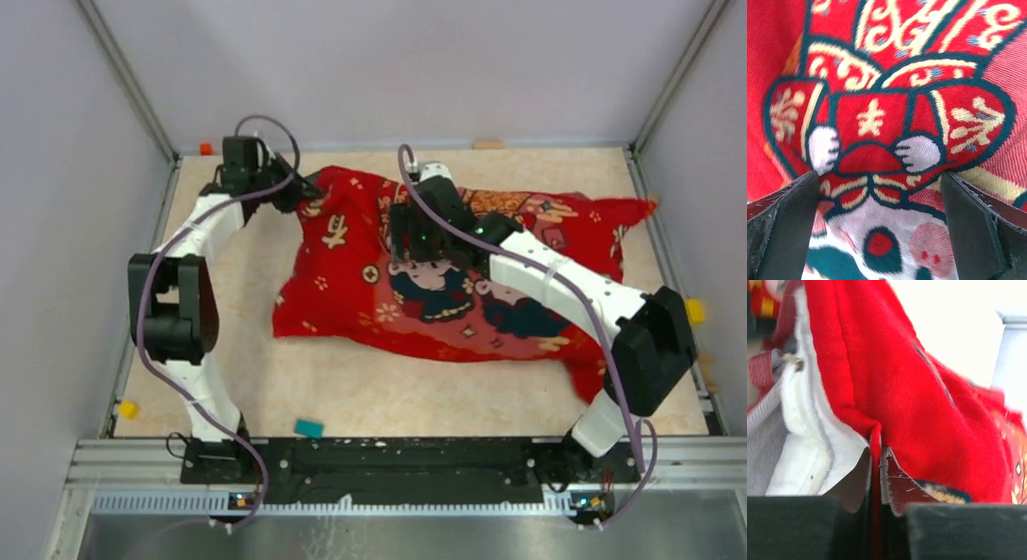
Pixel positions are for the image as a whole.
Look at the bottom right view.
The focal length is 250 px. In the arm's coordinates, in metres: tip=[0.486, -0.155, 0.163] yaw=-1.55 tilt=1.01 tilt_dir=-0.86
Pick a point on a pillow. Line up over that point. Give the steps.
Pillow: pixel (801, 455)
Spot straight below the gripper: (877, 452)
Gap right in the picture ≈ -0.018 m
Gap up in the picture ≈ -0.011 m
Picture right, in the arm's axes = (cos(yaw), sin(yaw)) = (cos(-1.55), sin(-1.55)) = (0.021, -1.000)
Picture up, in the arm's axes = (-sin(yaw), cos(yaw)) = (1.000, 0.021)
Move = gap right × picture right + gap up × picture up = -0.018 × (0.021, -1.000) + (-0.011) × (1.000, 0.021) = (-0.011, 0.018) m
New position = tip + move = (0.486, -0.155) + (-0.011, 0.018) = (0.475, -0.137) m
Length of the move = √((-0.011)² + 0.018²) = 0.021 m
Lined up to begin with (within 0.02 m)? 0.021 ≥ 0.02, so no
